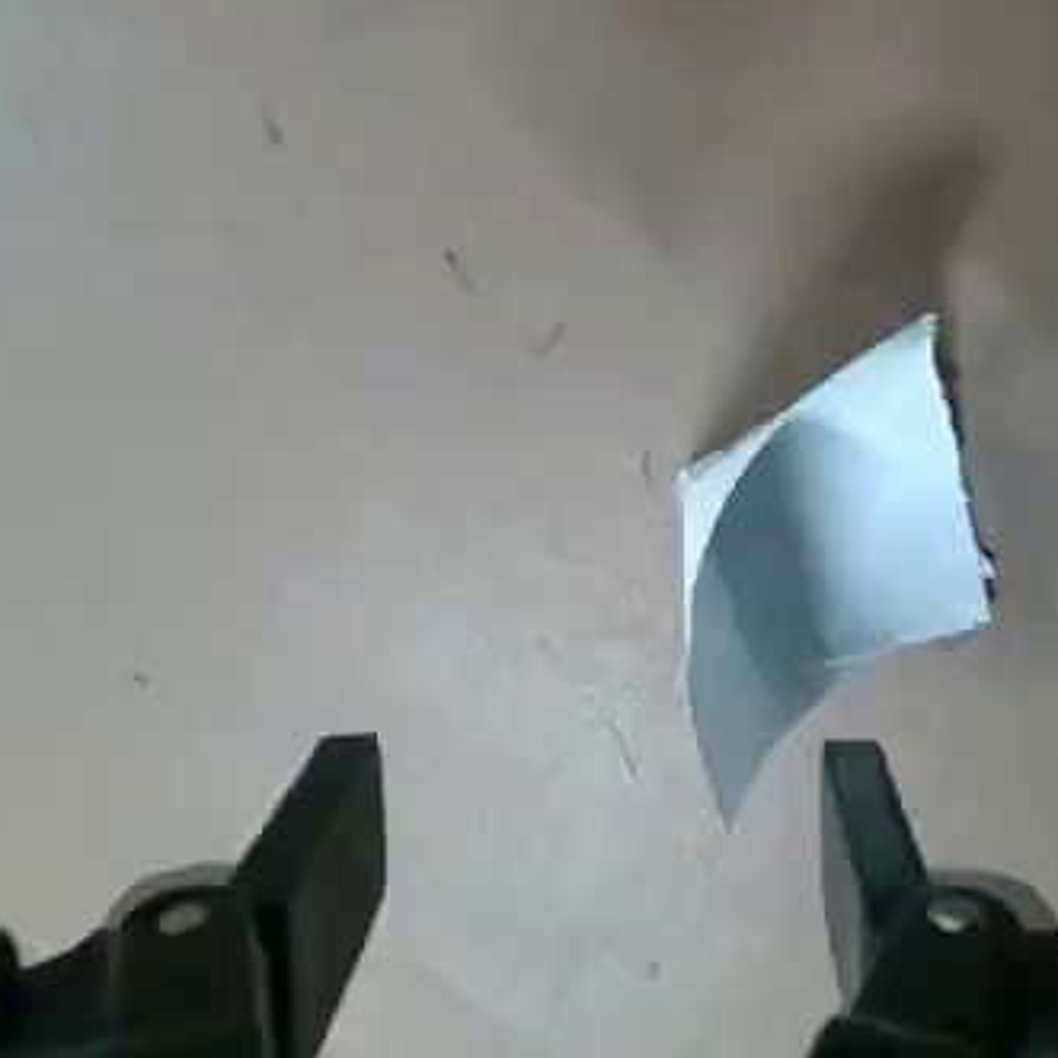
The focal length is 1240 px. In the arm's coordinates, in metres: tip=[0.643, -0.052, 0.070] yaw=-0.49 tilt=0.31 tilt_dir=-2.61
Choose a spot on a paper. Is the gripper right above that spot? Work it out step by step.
Paper: at (839, 532)
Going straight down, the gripper lands at: (679, 561)
Error right in the picture: about 0.025 m
Error up in the picture: about 0.003 m
Picture right, in the arm's axes = (cos(yaw), sin(yaw)) = (cos(-0.49), sin(-0.49)) = (0.882, -0.471)
Picture up, in the arm's axes = (-sin(yaw), cos(yaw)) = (0.471, 0.882)
Move = error right * picture right + error up * picture up = 0.025 * (0.882, -0.471) + 0.003 * (0.471, 0.882) = (0.023, -0.009) m
Goal = tip + move = (0.643, -0.052) + (0.023, -0.009) = (0.666, -0.061) m
Length of the move = sqrt(0.023^2 + (-0.009)^2) = 0.025 m
Lined up (within 0.02 m)? 0.025 >= 0.02, so no
